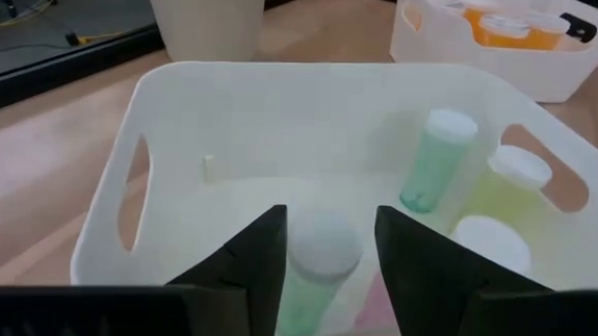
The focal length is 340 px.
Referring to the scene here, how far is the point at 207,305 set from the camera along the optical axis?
4.1 centimetres

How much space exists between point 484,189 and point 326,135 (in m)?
0.095

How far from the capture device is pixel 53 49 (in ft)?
7.115

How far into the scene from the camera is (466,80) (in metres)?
0.202

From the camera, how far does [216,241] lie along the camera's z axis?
18.5 centimetres

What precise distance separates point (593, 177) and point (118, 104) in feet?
1.047

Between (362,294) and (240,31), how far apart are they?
0.871ft

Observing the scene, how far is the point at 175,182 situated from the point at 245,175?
0.047m

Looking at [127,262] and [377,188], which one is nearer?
[127,262]

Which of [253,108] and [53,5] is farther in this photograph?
[53,5]

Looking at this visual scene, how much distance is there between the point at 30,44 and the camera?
219.1cm

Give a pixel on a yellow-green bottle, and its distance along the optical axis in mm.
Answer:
(507, 180), 158 mm

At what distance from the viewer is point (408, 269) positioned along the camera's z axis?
0.260 feet

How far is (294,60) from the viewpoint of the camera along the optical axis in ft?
1.248

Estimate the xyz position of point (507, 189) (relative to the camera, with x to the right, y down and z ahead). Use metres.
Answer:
(0.099, 0.010, 0.159)

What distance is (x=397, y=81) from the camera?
0.655 ft

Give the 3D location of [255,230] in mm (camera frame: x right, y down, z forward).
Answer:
(-11, 16, 87)

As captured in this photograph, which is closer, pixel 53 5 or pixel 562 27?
pixel 562 27
